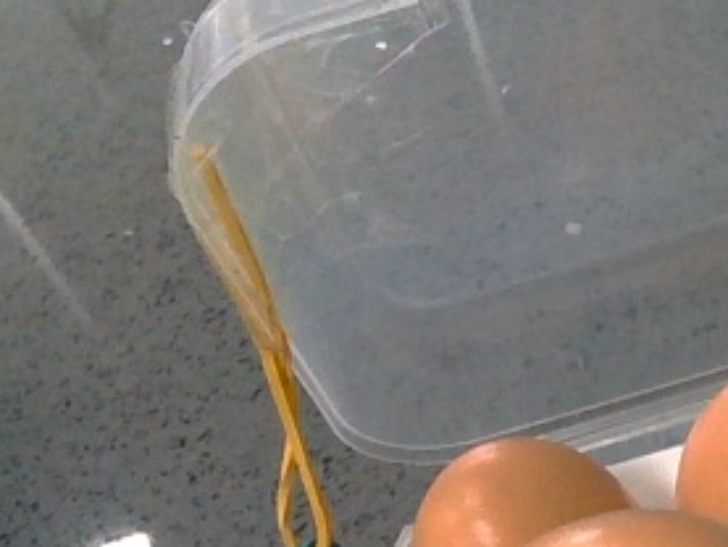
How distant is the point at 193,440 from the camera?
28.0 cm

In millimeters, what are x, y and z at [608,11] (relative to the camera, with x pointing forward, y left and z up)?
(139, -33, 35)

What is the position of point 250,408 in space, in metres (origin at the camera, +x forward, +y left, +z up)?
(0.282, 0.029, -0.036)

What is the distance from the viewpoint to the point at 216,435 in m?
0.28

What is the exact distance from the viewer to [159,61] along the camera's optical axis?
0.47 m

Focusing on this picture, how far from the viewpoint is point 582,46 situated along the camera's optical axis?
0.472 ft

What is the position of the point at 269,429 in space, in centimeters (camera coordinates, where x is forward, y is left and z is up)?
(27.4, 2.4, -4.1)

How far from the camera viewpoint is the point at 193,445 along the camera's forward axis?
10.97 inches

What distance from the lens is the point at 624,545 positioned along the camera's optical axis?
8.2cm

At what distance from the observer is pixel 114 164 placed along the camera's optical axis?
1.355 feet

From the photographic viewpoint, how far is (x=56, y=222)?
39.3cm

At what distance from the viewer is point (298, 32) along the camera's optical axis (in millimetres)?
125
